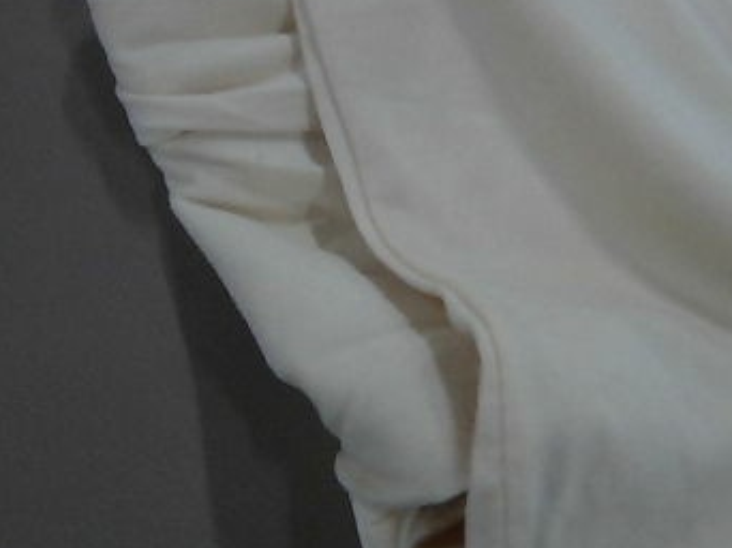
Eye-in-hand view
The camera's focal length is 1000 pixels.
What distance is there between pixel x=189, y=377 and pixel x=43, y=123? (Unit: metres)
0.058
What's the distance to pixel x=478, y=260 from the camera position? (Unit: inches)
7.2
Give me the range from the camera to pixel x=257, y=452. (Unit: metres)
0.184
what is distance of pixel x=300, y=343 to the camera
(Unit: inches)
6.8
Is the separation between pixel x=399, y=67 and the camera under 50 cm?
Yes.
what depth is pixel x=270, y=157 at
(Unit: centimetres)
18.8
